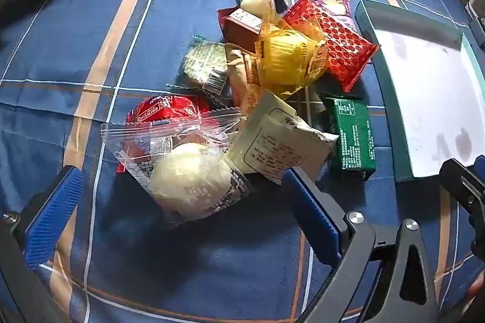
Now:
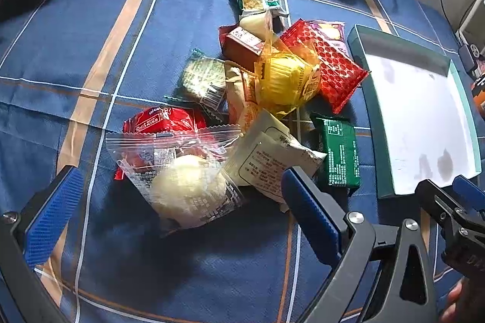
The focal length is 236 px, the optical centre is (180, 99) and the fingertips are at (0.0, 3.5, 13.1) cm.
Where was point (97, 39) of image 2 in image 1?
[98, 34]
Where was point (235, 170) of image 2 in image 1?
[240, 157]
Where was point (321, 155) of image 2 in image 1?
[333, 137]
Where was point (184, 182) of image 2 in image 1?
[183, 172]
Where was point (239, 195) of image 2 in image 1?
[245, 184]
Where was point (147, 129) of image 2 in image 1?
[148, 118]
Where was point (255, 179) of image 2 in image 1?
[261, 166]
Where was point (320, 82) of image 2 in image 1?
[328, 59]
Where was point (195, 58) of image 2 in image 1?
[195, 44]
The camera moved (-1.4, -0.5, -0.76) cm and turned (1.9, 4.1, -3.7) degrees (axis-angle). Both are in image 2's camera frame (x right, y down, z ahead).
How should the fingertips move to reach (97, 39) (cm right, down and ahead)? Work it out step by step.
Match in image 1: (98, 34)
Lens distortion: small
With the camera's turn undone = (98, 34) rotated by (-1.9, -4.1, 3.7) degrees = (84, 35)
Shift in x = 84 - 97 = -13 px
Pixels from centre = 84 - 180 = -96 px
Depth = (focal length · move right - pixels from centre · move ahead) / shift = (236 · (-1.4) - (-96) · (-0.76)) / (-13) = (-330.4 - 72.96) / (-13) = -403.36 / (-13) = 31.0 cm
Right of the camera ≈ -11.8 cm
Down from the camera ≈ -8.5 cm
Offset = (right, down, depth) - fingertips = (-11.8, -8.5, 31.0) - (0.0, 3.5, 13.1) = (-11.8, -12.0, 17.9) cm
Would closing now pinch that exact spot? no
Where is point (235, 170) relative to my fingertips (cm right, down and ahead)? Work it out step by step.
Match in image 1: (240, 157)
Lens distortion: too large to triangulate
Depth ≈ 17.3 cm
Right of the camera ≈ 4.2 cm
Down from the camera ≈ 5.5 cm
Offset = (right, down, depth) - fingertips = (4.2, 5.5, 17.3) - (0.0, 3.5, 13.1) = (4.2, 2.0, 4.2) cm
Would closing now pinch that exact spot? no
